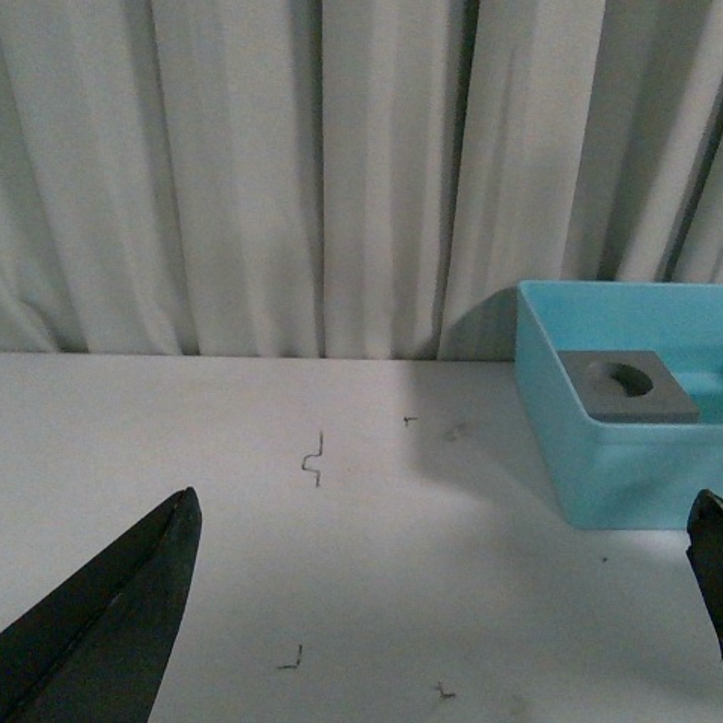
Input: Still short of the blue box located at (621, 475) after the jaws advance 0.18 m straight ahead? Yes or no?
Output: yes
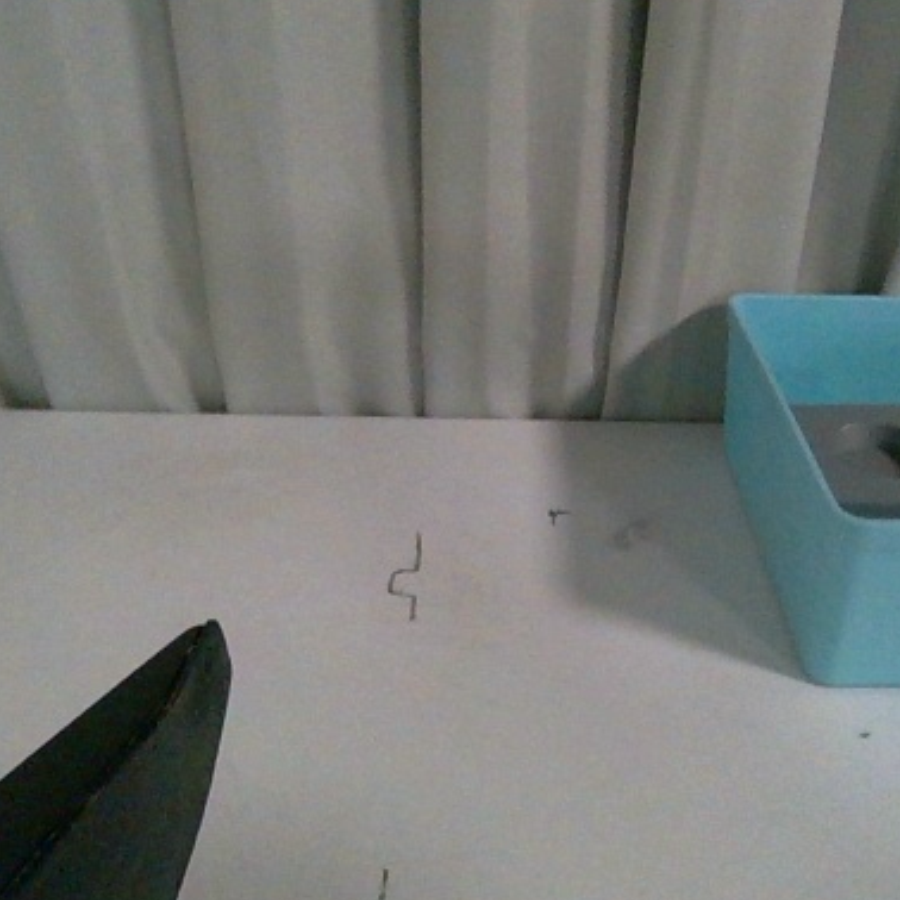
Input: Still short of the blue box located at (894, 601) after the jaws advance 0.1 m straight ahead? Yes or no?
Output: yes
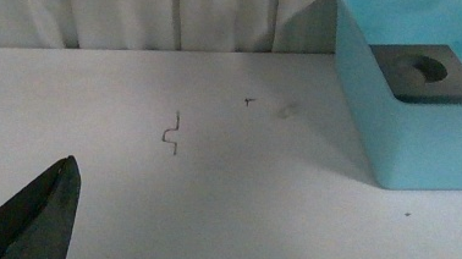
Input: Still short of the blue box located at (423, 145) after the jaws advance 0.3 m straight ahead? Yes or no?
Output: no
